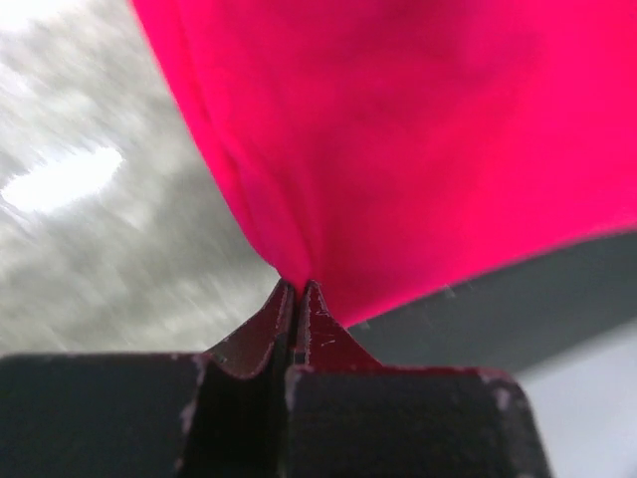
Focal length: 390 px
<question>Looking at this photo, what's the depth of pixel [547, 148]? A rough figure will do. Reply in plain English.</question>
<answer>Roughly 17 centimeters.</answer>
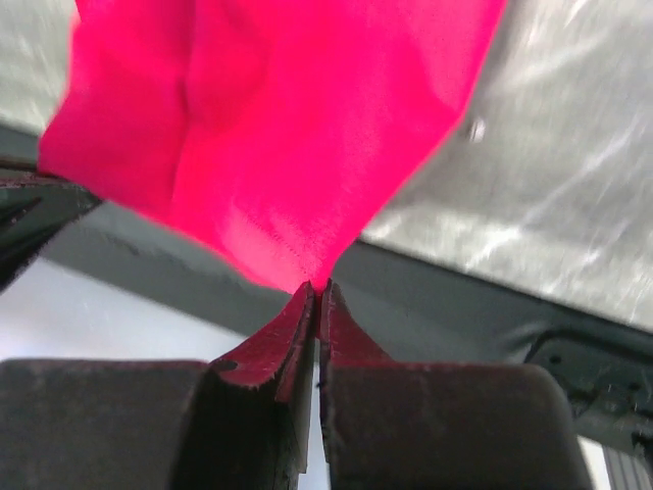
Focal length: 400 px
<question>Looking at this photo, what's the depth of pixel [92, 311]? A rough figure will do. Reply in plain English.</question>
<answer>Roughly 37 centimeters.</answer>
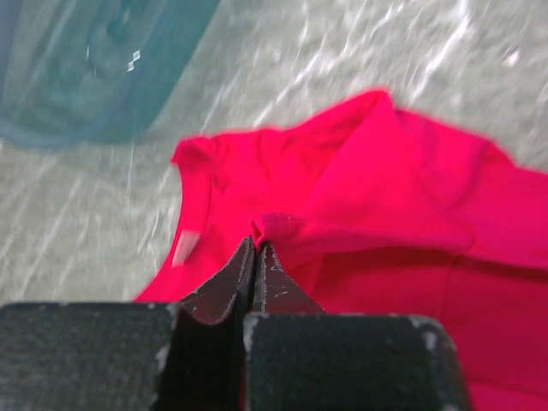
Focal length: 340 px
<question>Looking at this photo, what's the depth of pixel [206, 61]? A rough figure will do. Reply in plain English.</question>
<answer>Roughly 31 centimeters.</answer>
